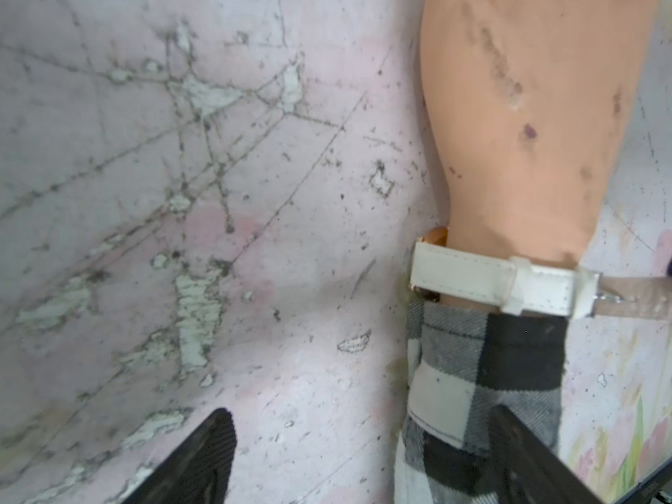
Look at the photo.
[INFO] lens-to-point at <178, 421> distance (centimeters): 11.0
[INFO] farther target (the point at <456, 63>, the point at <310, 481>): point at <310, 481>
[INFO] the point at <502, 238> depth (centimeters): 10.5
[INFO] the point at <129, 466> depth (from camera) (centimeters): 10.6
[INFO] d(the point at <254, 228>, the point at <456, 63>) (centimeters): 8.2
